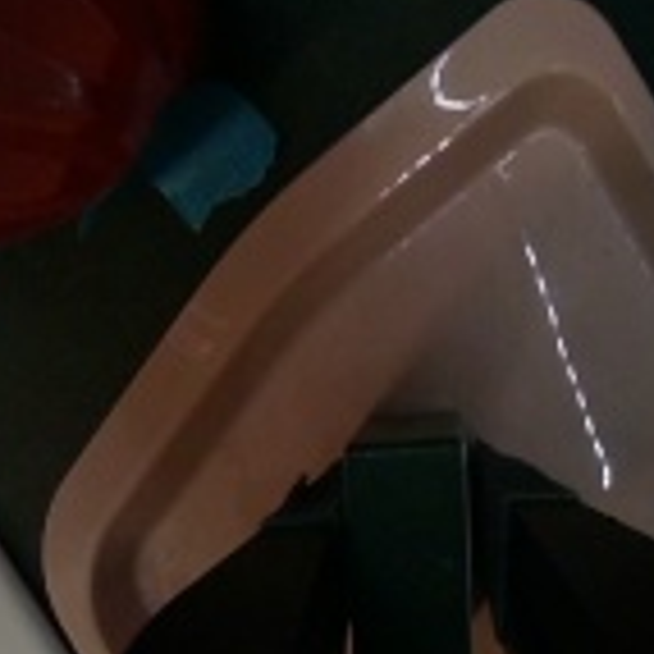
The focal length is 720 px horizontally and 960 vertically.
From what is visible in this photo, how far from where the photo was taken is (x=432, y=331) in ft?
0.499

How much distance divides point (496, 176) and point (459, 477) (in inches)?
2.21

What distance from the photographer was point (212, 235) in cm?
15.9

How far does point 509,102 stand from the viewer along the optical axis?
14.3 cm

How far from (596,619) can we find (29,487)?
0.428 ft

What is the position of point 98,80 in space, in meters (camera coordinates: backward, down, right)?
(-0.100, -0.024, -0.030)

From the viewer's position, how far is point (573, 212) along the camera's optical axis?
0.485ft

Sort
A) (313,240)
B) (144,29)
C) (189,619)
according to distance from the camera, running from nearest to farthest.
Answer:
(189,619)
(144,29)
(313,240)

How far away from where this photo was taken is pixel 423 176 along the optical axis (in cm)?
14.5

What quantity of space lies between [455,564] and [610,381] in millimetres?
55

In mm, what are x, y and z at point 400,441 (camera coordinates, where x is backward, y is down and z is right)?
(-118, 14, 12)

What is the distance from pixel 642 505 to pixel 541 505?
0.166 feet

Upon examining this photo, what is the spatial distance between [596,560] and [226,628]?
0.048 m

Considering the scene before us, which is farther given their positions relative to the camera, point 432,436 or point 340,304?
point 340,304

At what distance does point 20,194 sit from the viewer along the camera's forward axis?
0.321 ft

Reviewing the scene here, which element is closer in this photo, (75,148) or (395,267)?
(75,148)

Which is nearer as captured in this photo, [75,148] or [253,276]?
[75,148]

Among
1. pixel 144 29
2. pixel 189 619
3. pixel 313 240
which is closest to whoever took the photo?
pixel 189 619

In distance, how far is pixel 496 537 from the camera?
12.2 centimetres

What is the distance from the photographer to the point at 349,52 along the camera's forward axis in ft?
0.507

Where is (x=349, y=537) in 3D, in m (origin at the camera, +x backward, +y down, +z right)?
(-0.117, 0.026, 0.004)

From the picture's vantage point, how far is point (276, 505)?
0.513ft
